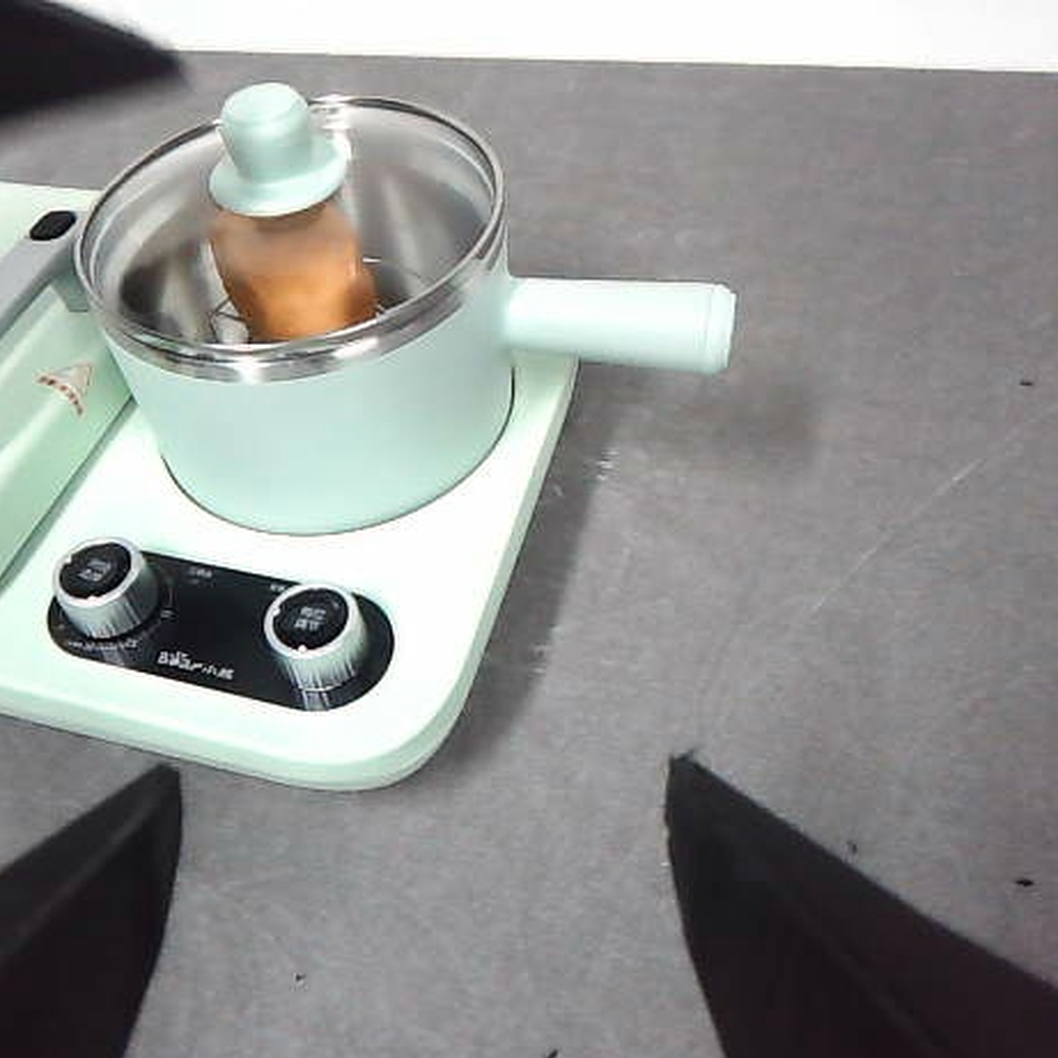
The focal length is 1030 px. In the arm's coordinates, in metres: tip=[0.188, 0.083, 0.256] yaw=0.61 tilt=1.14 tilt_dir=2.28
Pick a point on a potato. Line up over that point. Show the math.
Potato: at (294, 274)
Spot straight below the gripper: below the picture
Gap right in the picture ~ -0.065 m
Gap up in the picture ~ 0.266 m
Picture right, in the arm's axes = (cos(yaw), sin(yaw)) = (cos(0.61), sin(0.61)) = (0.820, 0.573)
Picture up, in the arm's axes = (-sin(yaw), cos(yaw)) = (-0.573, 0.820)
Move = gap right * picture right + gap up * picture up = -0.065 * (0.820, 0.573) + 0.266 * (-0.573, 0.820) = (-0.206, 0.181) m
New position = tip + move = (0.188, 0.083) + (-0.206, 0.181) = (-0.018, 0.264) m
Length of the move = sqrt((-0.206)**2 + 0.181**2) = 0.274 m
Lined up already (within 0.02 m)? 0.274 >= 0.02, so no
